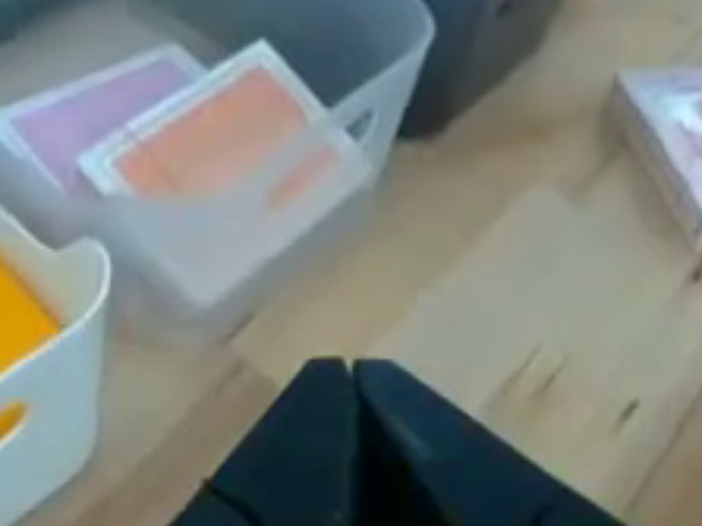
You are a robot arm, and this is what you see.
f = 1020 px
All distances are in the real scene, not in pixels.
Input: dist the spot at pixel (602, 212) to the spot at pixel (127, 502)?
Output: ~220 millimeters
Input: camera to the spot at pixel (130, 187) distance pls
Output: ~338 millimeters
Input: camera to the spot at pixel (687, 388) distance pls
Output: ~365 millimeters
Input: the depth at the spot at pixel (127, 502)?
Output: ~312 millimeters
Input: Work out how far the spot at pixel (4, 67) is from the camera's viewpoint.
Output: ~433 millimeters
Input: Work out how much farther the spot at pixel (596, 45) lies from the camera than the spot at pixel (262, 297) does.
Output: ~125 millimeters
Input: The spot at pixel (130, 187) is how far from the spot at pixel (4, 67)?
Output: ~136 millimeters
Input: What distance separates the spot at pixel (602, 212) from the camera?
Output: ~418 millimeters
